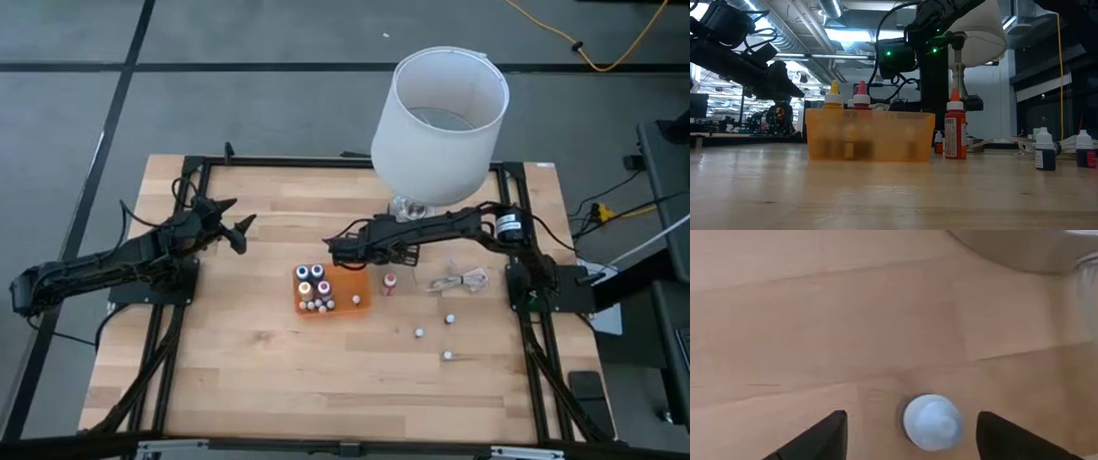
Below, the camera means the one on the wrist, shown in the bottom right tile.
the pale-capped food coloring bottle at [933, 422] position wrt fingertips (centimeters; positive means right and up and forward)	[0.4, 0.5, -0.6]
